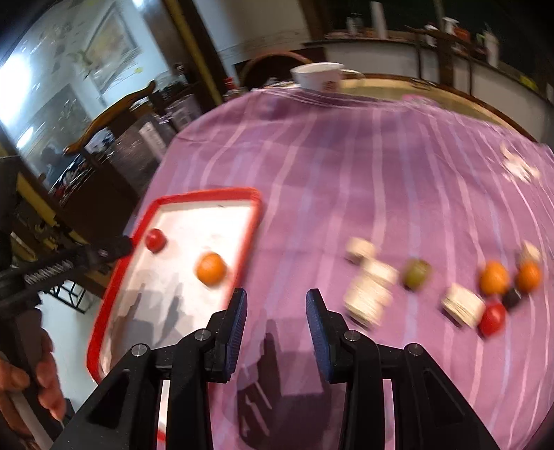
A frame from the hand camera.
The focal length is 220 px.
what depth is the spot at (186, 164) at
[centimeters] The depth is 35.3 centimeters.
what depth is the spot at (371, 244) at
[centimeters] The depth is 18.0 centimeters.
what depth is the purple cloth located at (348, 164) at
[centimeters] The depth is 27.8 centimeters.
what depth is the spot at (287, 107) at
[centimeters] The depth is 37.7 centimeters.
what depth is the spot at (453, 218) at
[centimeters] The depth is 18.0 centimeters.
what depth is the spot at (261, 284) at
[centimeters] The depth is 20.5 centimeters.
